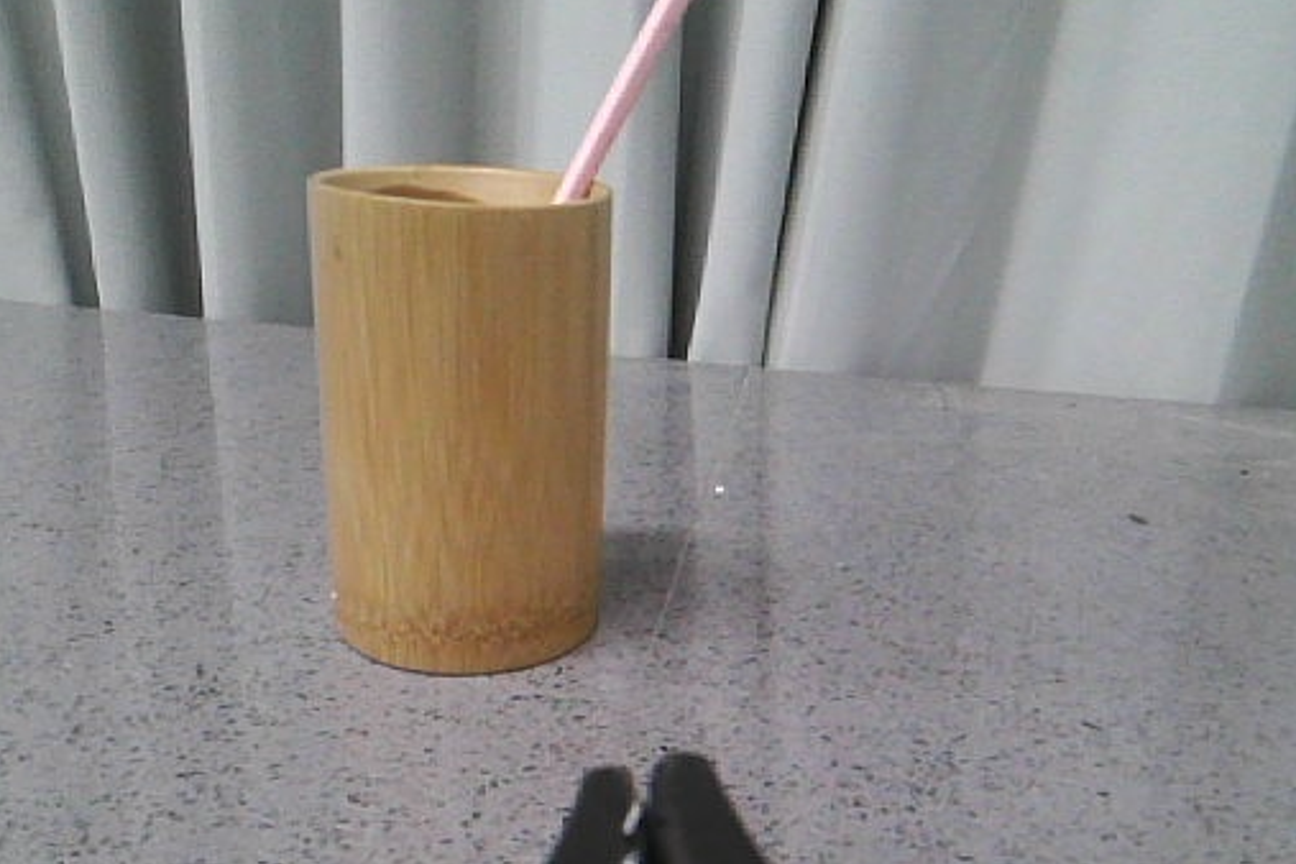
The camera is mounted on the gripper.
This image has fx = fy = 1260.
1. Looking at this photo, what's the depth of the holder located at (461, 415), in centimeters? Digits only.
31.7
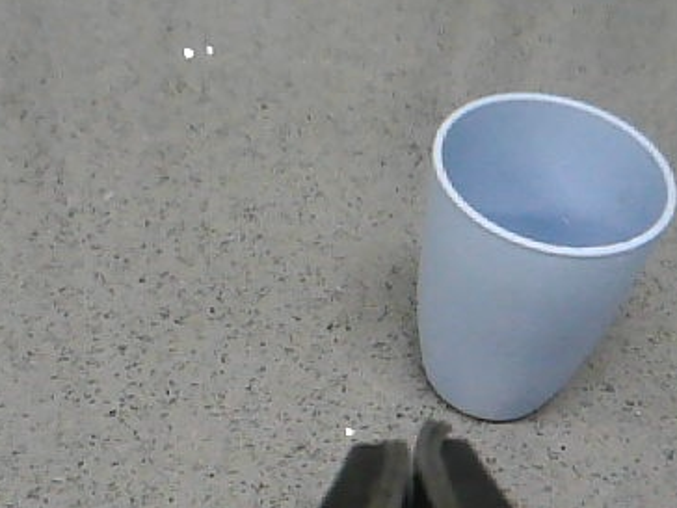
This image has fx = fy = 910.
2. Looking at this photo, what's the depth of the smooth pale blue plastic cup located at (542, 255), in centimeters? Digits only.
25.9
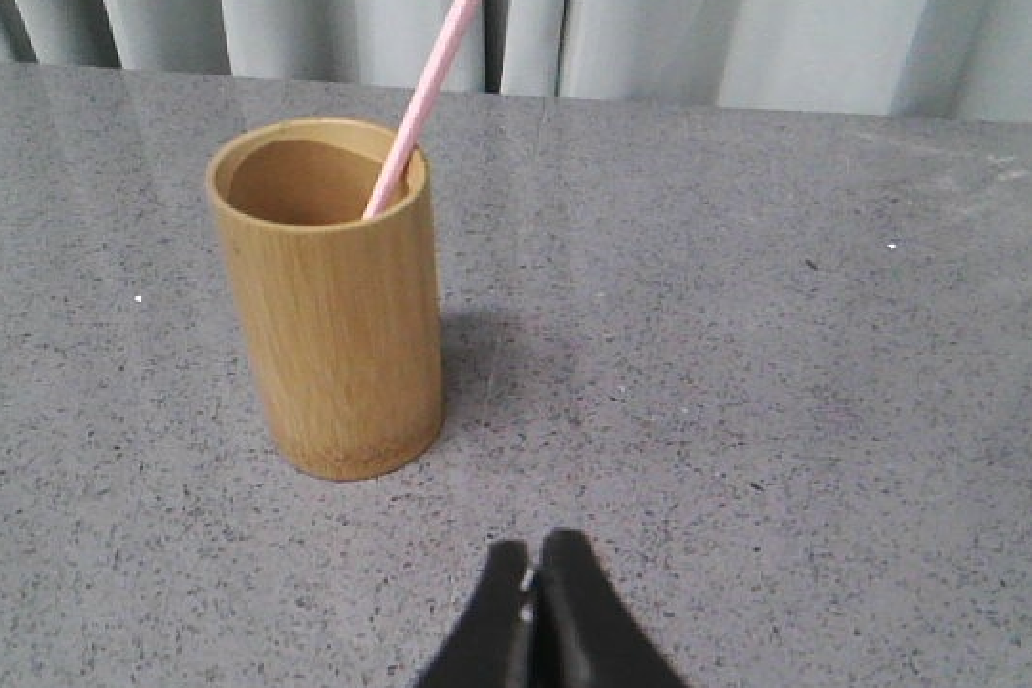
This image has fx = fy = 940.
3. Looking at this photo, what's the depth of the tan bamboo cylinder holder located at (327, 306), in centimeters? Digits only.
33.5
